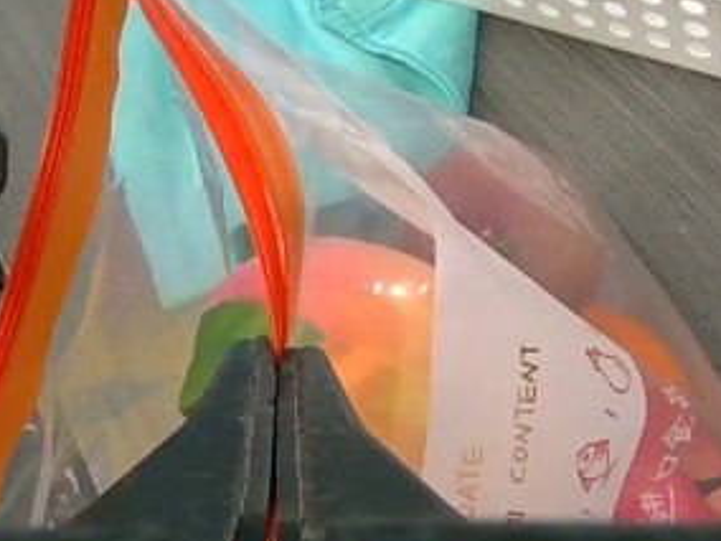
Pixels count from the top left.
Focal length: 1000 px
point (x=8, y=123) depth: 0.512 m
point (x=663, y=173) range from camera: 0.376 m
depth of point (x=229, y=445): 0.100 m
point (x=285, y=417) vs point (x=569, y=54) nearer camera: point (x=285, y=417)
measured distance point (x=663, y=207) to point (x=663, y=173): 0.013 m
